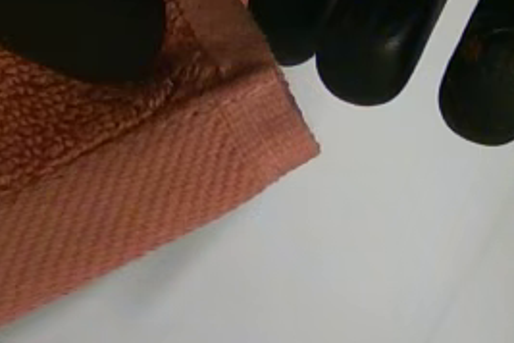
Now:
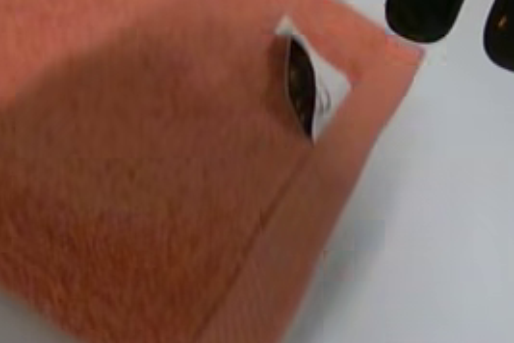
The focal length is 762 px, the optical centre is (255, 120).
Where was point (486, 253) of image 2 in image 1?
[301, 228]
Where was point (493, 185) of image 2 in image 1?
[345, 163]
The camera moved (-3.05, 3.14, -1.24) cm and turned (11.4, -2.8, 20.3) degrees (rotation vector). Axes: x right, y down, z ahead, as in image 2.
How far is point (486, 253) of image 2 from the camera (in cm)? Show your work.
In image 1: (301, 228)
Lens distortion: small
Without the rotation = (301, 228) rotated by (-11.4, 2.8, -20.3) degrees = (405, 356)
Parallax in y = 356 - 253 = 103 px
Pixels from centre = 356 - 120 = 236 px
Depth = (focal length * move down - pixels from centre * move ahead) / parallax = (762 * 3.14 - 236 * (-1.24)) / 103 = (2392.68 - (-292.64)) / 103 = 2685.32 / 103 = 26.1 cm
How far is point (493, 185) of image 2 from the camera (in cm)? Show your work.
In image 1: (345, 163)
Lens distortion: small
Without the rotation = (345, 163) rotated by (-11.4, 2.8, -20.3) degrees = (422, 274)
Parallax in y = 274 - 185 = 89 px
Pixels from centre = 274 - 120 = 154 px
Depth = (focal length * move down - pixels from centre * move ahead) / parallax = (762 * 3.14 - 154 * (-1.24)) / 89 = (2392.68 - (-190.96)) / 89 = 2583.64 / 89 = 29.0 cm
